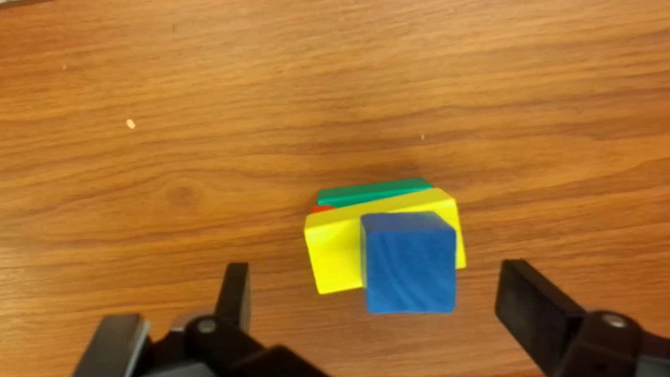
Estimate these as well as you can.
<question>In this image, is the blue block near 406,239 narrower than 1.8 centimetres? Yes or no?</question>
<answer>No.</answer>
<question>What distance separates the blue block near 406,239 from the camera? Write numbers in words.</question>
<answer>Seventeen centimetres.</answer>
